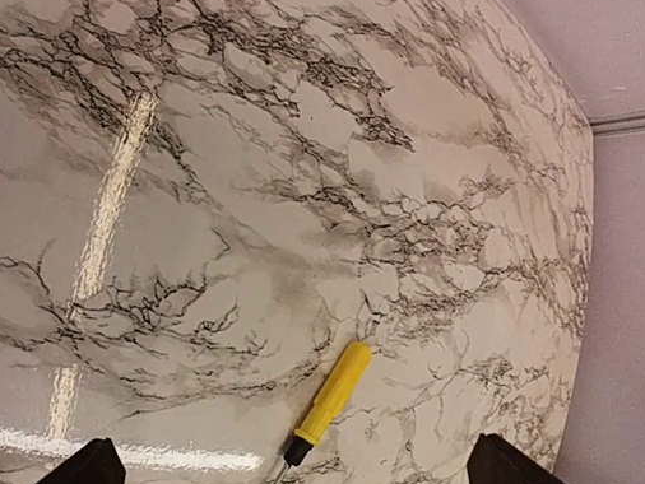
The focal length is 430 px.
If the arms must not cross, with one working from the image's left and the other from its right, which object goes to the right arm, the yellow-handled screwdriver at pixel <332, 398> or the white strip at pixel <148, 457>?
=> the yellow-handled screwdriver
If the yellow-handled screwdriver at pixel <332, 398> and the white strip at pixel <148, 457> swapped places, on which side of the white strip at pixel <148, 457> would the yellow-handled screwdriver at pixel <332, 398> then be in the image, left or right?
=> left
